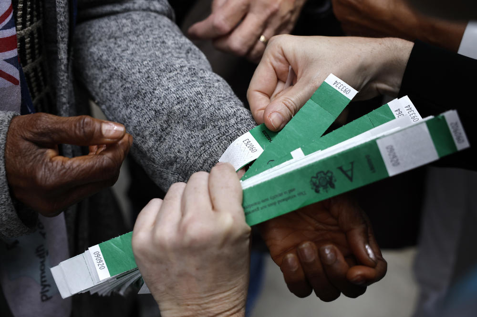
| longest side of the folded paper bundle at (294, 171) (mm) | 270 |
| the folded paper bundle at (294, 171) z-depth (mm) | 265 |
